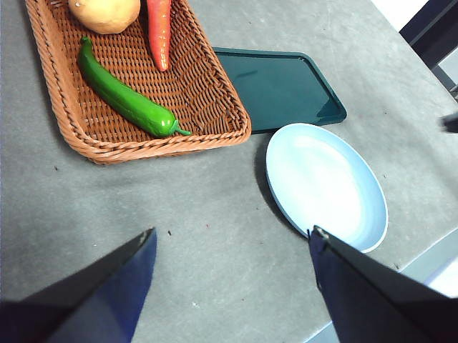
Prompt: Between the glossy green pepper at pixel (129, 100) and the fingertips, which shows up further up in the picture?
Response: the glossy green pepper at pixel (129, 100)

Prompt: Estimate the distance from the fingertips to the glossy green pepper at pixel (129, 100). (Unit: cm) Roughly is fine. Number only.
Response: 25

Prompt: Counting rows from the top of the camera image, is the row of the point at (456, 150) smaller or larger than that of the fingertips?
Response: smaller

